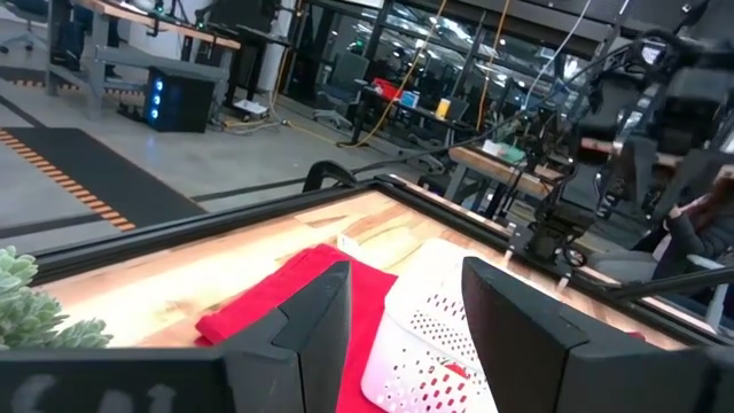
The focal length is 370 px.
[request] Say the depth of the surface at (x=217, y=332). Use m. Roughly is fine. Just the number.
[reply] 0.3
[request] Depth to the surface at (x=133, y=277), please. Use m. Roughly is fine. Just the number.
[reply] 0.3
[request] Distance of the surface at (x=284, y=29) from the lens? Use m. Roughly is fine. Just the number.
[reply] 4.9
